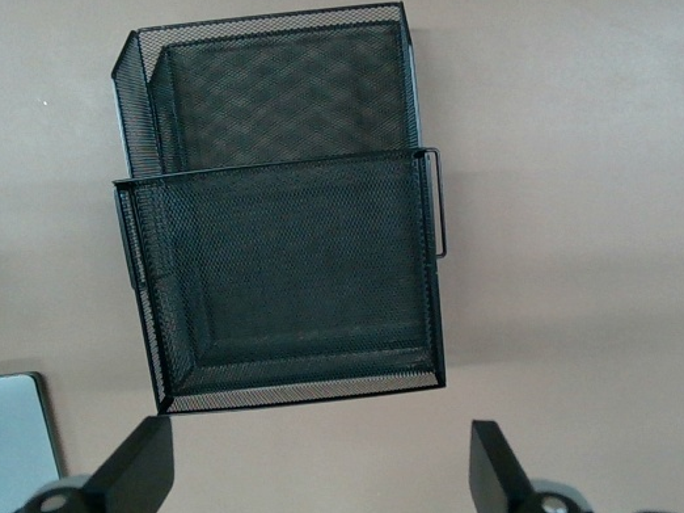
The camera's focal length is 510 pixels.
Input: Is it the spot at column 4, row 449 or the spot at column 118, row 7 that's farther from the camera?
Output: The spot at column 4, row 449
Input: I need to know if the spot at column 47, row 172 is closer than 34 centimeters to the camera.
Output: No
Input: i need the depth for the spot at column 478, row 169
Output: 54.1 centimeters
